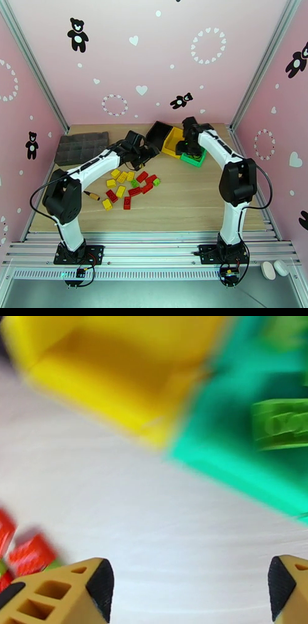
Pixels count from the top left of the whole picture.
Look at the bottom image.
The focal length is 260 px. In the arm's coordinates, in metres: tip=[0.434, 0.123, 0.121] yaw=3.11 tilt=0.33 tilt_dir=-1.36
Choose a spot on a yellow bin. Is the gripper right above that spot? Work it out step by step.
Yellow bin: at (92, 380)
Spot straight below the gripper: (201, 483)
Offset right in the picture ≈ -0.066 m
Offset up in the picture ≈ 0.078 m
Picture right, in the arm's axes = (cos(yaw), sin(yaw)) = (cos(3.11), sin(3.11)) = (-1.000, 0.032)
Picture up, in the arm's axes = (-sin(yaw), cos(yaw)) = (-0.032, -1.000)
Move = offset right × picture right + offset up × picture up = -0.066 × (-1.000, 0.032) + 0.078 × (-0.032, -1.000) = (0.064, -0.080) m
Target = tip + move = (0.434, 0.123) + (0.064, -0.080) = (0.498, 0.043) m
Distance to move = √(0.064² + (-0.080)²) = 0.102 m
Lined up (within 0.02 m)? 0.102 ≥ 0.02, so no
